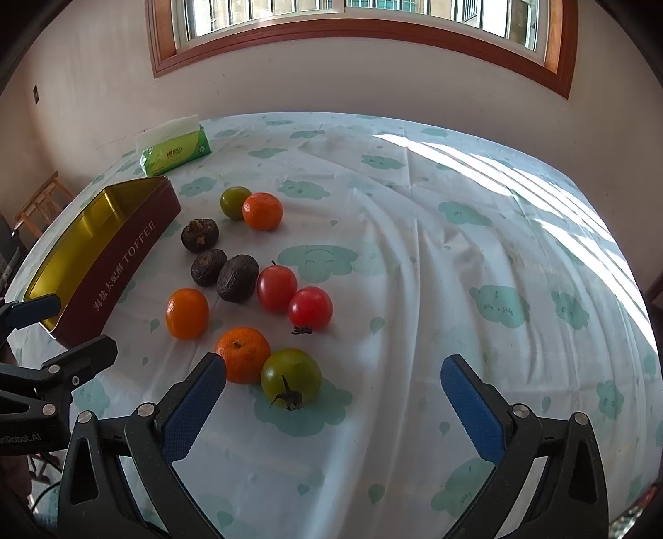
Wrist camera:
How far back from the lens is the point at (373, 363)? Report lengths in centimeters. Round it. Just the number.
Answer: 17
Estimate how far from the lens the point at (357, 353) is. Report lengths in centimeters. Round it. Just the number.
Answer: 17
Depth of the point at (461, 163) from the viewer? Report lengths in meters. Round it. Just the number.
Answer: 0.36
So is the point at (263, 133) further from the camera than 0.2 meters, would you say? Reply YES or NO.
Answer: YES
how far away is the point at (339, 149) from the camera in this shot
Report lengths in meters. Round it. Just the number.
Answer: 0.37
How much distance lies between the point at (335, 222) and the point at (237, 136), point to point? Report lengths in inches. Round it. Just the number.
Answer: 14
